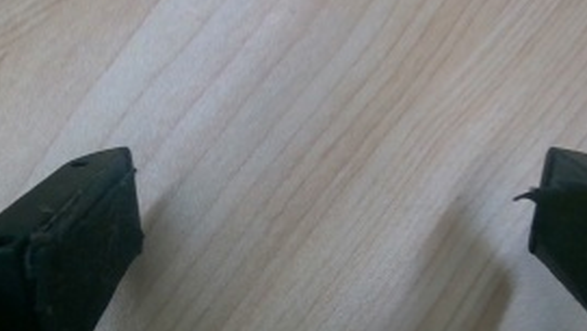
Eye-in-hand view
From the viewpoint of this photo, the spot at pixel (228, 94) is 4.6 in away.
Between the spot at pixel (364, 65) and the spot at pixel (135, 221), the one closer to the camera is the spot at pixel (135, 221).
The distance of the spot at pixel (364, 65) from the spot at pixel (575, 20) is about 2.5 in.
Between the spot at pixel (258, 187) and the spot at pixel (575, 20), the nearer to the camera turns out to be the spot at pixel (258, 187).
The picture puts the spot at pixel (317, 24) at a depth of 4.9 in.
